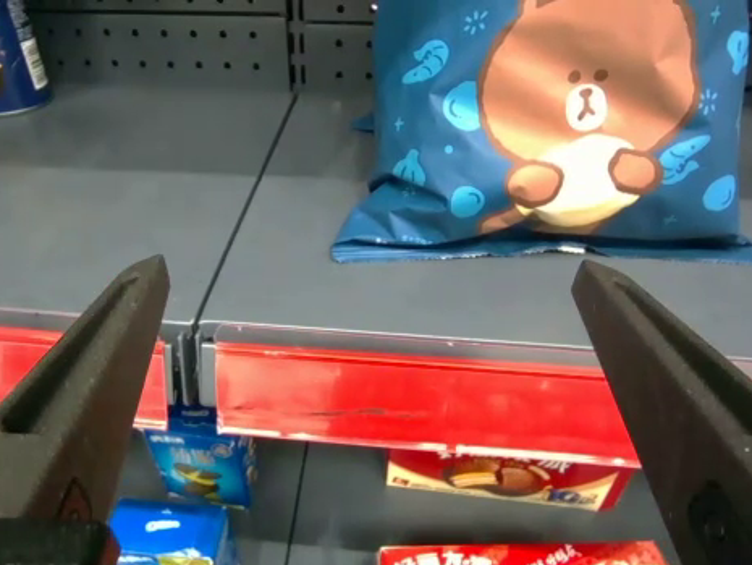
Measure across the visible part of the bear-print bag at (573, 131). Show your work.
True span ≈ 15.9 cm
Edge pixels: (376, 131), (739, 131)
Apparent span = 739 − 376 = 363 px
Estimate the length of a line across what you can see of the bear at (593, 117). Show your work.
True span ≈ 8.5 cm
Edge pixels: (481, 117), (691, 117)
Apparent span = 691 − 481 = 210 px
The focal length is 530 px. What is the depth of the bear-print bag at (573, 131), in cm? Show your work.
Distance from the camera = focal length × true span ÷ apparent span = 530 × 15.9 ÷ 363 = 23.2 cm
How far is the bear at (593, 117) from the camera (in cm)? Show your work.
Distance from the camera = focal length × true span ÷ apparent span = 530 × 8.5 ÷ 210 = 21.5 cm
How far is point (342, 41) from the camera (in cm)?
42.0
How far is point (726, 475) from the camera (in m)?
0.07
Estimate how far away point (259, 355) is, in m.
0.22
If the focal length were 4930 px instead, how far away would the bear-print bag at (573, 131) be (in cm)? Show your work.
Distance from the camera = focal length × true span ÷ apparent span = 4930 × 15.9 ÷ 363 = 215.9 cm
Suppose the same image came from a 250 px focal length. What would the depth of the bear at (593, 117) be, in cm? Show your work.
Distance from the camera = focal length × true span ÷ apparent span = 250 × 8.5 ÷ 210 = 10.1 cm
